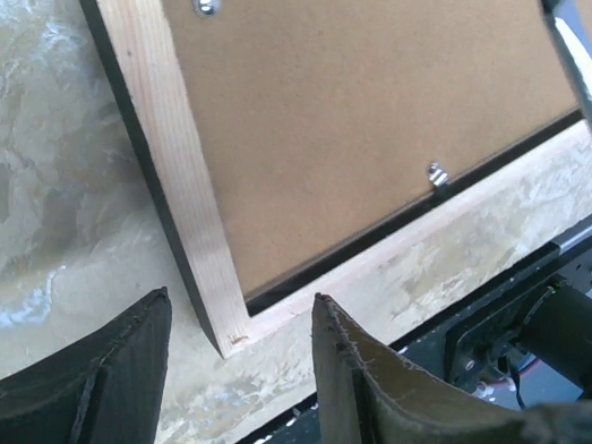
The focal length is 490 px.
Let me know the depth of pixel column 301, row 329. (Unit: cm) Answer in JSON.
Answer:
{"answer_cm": 24.7}
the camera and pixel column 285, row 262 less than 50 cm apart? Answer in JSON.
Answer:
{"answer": true}
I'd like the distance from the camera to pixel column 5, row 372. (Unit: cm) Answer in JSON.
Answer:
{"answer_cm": 15.9}
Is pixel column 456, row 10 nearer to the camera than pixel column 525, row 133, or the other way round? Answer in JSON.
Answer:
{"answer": "pixel column 456, row 10"}
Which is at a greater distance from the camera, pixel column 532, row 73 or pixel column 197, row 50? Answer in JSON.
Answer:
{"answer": "pixel column 532, row 73"}
